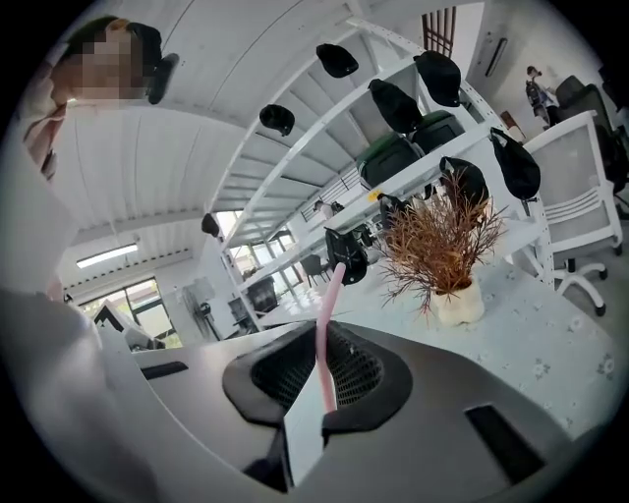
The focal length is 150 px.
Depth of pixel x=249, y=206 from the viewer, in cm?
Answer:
About 92.0 cm
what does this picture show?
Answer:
a wide fisheye shot of a white room with a gripper near a pink stick, a potted dried plant on a table and black caps hanging from white shelves.
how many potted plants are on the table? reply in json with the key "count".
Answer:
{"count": 1}
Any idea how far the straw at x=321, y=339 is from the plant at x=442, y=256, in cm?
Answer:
About 19.4 cm
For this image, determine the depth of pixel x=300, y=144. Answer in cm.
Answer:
About 63.6 cm
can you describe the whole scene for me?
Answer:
it's a fisheye view of a bright, mostly white room with a table, white shelving with dark caps hanging on it, and office chairs off to the right. a reddish-brown dried plant sits in a white pot on the table, and a pink straw-like stick is in front near the dark gripper. a person with a blurred face is at the upper left, and there are windows in the background.
